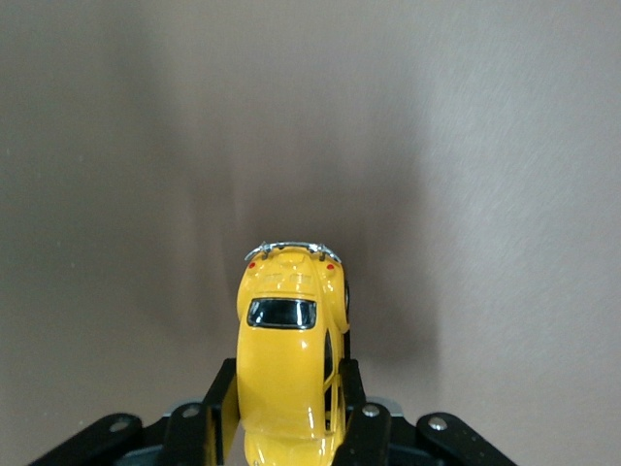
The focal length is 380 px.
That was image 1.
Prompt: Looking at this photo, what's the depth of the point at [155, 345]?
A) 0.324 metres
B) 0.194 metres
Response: B) 0.194 metres

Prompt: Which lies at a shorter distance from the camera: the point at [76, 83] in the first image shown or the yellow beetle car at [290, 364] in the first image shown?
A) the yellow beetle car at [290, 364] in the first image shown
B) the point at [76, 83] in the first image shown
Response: A) the yellow beetle car at [290, 364] in the first image shown

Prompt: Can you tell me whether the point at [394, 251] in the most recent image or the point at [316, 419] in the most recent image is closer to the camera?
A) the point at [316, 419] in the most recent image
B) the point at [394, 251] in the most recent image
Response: A) the point at [316, 419] in the most recent image

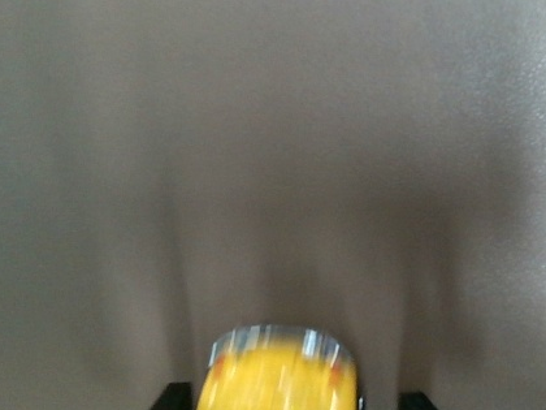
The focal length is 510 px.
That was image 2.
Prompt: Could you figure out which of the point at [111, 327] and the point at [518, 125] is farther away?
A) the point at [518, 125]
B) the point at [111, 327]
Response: B) the point at [111, 327]

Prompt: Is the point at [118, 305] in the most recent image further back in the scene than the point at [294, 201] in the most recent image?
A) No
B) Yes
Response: B) Yes

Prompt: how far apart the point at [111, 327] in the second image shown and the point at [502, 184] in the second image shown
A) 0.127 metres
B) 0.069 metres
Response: A) 0.127 metres

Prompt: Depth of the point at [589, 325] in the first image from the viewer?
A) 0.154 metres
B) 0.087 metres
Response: A) 0.154 metres

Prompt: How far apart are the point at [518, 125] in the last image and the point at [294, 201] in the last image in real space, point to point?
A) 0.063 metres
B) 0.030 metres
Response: A) 0.063 metres

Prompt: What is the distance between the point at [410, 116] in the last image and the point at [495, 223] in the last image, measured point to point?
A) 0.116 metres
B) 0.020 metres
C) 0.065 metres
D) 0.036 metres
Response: D) 0.036 metres

